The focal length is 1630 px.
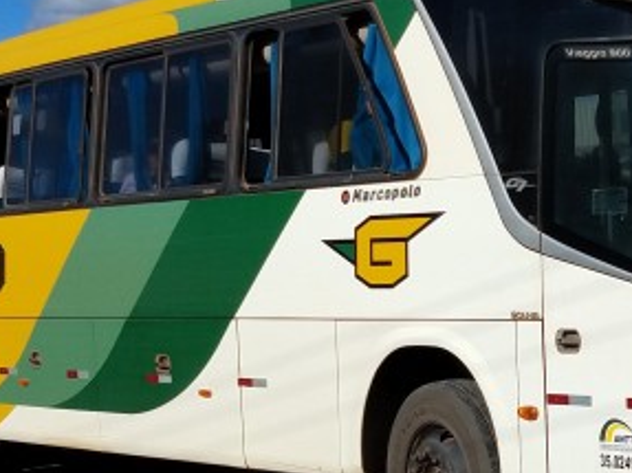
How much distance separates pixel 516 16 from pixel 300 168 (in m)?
1.88

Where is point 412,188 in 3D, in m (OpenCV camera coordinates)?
(0.53, -0.26, 8.84)

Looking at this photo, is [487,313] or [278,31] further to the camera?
[278,31]

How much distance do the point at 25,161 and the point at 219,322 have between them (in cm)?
307

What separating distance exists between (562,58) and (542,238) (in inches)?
36.3

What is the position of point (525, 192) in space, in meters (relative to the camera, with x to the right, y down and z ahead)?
(1.06, -0.22, 8.21)

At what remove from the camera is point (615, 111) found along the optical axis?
26.1 ft

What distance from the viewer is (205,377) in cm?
1056

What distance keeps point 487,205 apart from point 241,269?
2269 millimetres

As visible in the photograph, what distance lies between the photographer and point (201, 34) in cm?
1076

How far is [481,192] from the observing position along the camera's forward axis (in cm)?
843

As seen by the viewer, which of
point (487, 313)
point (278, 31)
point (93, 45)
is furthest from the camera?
point (93, 45)

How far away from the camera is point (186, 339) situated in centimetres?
1073

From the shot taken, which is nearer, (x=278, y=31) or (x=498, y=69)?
(x=498, y=69)

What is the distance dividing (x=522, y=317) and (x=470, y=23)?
1633 millimetres

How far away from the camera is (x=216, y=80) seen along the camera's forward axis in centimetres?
1057

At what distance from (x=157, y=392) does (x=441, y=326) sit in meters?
3.01

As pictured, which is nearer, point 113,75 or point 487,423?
point 487,423

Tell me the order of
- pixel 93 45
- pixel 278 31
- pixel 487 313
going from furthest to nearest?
pixel 93 45
pixel 278 31
pixel 487 313

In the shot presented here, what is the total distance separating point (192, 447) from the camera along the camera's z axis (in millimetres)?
10723

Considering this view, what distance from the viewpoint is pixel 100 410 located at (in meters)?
11.7

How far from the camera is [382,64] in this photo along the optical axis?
9126mm

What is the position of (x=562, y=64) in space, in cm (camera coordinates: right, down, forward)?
(125, -87, 817)
